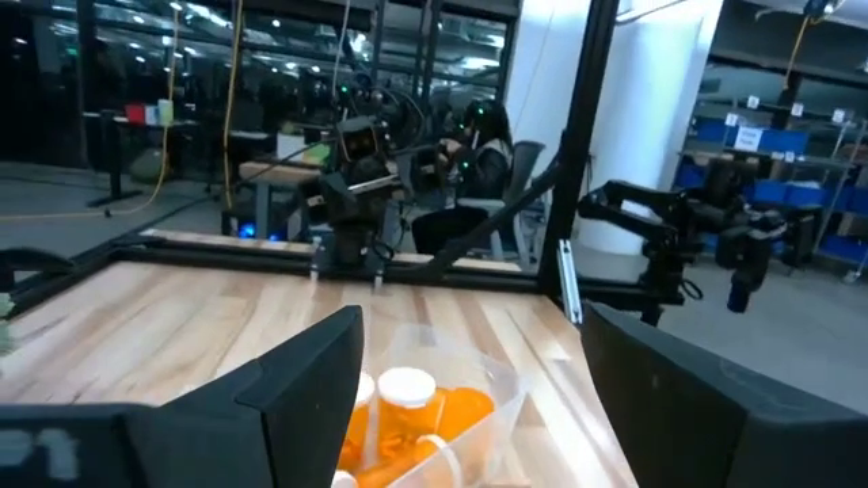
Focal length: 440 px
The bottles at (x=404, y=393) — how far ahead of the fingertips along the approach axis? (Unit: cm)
Something like 19.1 cm.
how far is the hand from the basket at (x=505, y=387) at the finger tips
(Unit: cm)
29.5 cm in a straight line.
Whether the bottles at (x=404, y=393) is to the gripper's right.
No.
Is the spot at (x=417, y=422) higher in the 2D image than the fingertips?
No.
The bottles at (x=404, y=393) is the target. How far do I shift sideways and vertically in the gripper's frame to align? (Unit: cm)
Shift 3.7 cm to the left and 17.1 cm down.
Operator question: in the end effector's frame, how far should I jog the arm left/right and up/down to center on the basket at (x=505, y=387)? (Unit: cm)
The sideways and vertical offset from the gripper's axis to the basket at (x=505, y=387) is 4.8 cm to the right and 18.8 cm down.
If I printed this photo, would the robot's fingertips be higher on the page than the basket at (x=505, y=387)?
Yes.
